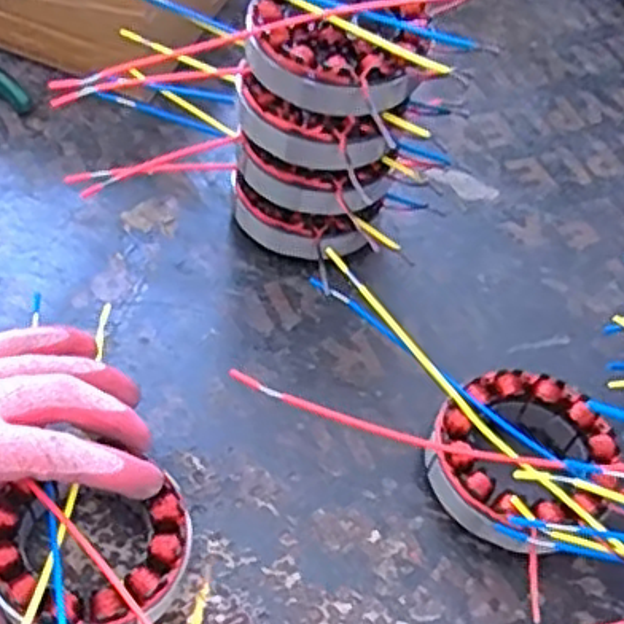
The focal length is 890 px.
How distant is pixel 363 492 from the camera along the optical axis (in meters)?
0.423

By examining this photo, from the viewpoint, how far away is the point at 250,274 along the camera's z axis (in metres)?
0.500

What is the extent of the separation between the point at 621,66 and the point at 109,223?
388 millimetres

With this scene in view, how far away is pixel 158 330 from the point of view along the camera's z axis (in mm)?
469

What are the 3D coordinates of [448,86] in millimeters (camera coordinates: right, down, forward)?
(91, -151, 629)

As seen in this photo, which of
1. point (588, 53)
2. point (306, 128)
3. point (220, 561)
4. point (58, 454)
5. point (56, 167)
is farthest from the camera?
point (588, 53)

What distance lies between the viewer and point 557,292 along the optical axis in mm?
522

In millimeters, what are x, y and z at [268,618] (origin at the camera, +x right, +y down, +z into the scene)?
(-19, 134, 378)

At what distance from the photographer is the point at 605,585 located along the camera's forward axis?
16.13 inches

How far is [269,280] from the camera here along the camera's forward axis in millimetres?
498

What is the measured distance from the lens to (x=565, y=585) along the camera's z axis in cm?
40.8

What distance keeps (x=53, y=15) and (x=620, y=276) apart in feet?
1.211

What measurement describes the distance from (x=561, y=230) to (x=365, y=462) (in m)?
0.211

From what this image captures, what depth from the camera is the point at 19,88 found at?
54.7 centimetres

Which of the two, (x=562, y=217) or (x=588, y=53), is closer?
(x=562, y=217)

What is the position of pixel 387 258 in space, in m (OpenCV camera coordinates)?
(0.042, -0.029, 0.513)

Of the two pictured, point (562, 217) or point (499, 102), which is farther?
point (499, 102)

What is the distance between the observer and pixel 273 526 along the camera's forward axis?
407 millimetres

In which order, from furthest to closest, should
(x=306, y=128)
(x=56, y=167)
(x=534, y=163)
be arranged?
1. (x=534, y=163)
2. (x=56, y=167)
3. (x=306, y=128)

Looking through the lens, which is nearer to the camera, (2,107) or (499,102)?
(2,107)

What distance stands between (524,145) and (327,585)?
1.097 ft

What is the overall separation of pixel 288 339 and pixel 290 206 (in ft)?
0.228

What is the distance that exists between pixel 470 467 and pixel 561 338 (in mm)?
125
